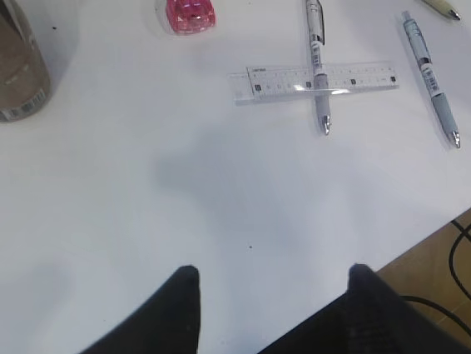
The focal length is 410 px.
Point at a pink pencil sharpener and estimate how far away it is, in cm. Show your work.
Position in the image: (189, 14)
Endpoints: (166, 17), (215, 17)
Size in pixels = 215 - 166 = 49 px
Actual size: about 4.0 cm
Distance = focal length * actual size / size in pixels = 410 * 4.0 / 49 = 33.5 cm
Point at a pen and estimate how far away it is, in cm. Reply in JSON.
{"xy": [315, 57], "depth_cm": 37.3}
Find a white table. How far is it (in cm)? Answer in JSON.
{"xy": [166, 209], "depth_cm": 30.9}
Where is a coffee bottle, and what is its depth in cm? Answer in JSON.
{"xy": [19, 67], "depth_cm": 24.5}
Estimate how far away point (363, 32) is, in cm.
40.7
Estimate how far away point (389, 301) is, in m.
0.095
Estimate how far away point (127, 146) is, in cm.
31.2
